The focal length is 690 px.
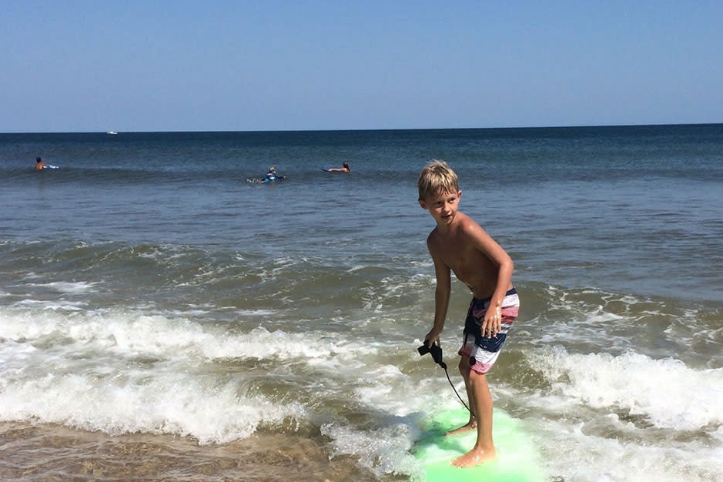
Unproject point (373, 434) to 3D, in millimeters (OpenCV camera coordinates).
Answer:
(81, 1269, 4487)

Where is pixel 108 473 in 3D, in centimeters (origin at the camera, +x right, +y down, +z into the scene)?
(-148, 136, 409)

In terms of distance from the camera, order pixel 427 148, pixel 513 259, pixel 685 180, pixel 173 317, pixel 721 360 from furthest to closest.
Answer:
1. pixel 427 148
2. pixel 685 180
3. pixel 513 259
4. pixel 173 317
5. pixel 721 360

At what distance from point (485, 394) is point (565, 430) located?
2.81 ft

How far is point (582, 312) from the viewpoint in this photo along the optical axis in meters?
7.20

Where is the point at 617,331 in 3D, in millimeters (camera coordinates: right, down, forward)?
(2481, 875, 6530)

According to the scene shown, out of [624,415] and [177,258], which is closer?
[624,415]

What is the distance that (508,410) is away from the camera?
481 centimetres

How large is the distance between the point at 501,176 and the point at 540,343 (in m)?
22.4

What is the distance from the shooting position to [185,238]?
12.7 meters

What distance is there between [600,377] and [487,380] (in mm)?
879

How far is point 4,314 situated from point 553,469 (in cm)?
607

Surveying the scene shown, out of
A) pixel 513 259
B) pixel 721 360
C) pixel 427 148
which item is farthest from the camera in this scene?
pixel 427 148

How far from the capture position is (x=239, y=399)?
199 inches

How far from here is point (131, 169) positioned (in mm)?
36764

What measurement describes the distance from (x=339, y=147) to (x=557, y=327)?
6074cm

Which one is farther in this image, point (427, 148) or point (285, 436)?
point (427, 148)

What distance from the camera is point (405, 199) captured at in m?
19.7

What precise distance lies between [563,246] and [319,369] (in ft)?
20.0

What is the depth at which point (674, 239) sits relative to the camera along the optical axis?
10913 millimetres

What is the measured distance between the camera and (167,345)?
6.54m

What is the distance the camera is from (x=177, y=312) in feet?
25.5
